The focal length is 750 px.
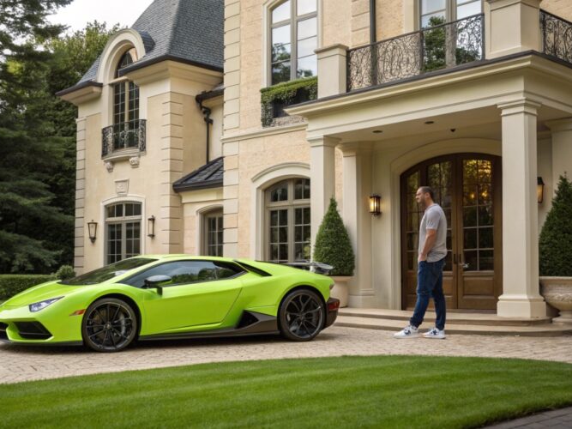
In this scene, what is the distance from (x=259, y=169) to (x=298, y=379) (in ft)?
36.2

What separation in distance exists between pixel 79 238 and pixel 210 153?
5.36 meters

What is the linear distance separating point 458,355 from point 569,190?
4725mm

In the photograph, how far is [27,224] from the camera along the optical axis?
26.7 metres

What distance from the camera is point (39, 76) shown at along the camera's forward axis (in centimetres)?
2547

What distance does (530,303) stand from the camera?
10.9m

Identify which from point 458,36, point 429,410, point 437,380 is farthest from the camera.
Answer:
point 458,36

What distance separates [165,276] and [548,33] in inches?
288

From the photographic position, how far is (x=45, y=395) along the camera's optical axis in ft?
18.3

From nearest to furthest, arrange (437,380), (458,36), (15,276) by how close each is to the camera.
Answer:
(437,380) → (458,36) → (15,276)

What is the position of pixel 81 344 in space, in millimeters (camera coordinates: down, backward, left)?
(1465, -8465, 2302)

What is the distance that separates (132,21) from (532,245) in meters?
34.5

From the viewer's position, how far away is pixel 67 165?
91.3 ft

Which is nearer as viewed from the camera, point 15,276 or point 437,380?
point 437,380

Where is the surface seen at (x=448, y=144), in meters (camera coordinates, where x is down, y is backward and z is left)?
(-1.28, -13.87, -2.98)

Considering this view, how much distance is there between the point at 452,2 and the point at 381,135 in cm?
276

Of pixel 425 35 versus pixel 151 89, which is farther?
pixel 151 89

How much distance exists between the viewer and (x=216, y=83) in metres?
21.9

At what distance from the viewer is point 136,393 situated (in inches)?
220

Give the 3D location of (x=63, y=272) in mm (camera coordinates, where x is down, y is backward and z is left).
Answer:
(1619, -20977, 6235)

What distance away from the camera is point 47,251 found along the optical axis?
23780 millimetres

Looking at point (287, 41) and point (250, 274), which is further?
point (287, 41)

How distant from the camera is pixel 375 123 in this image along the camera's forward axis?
13.1m
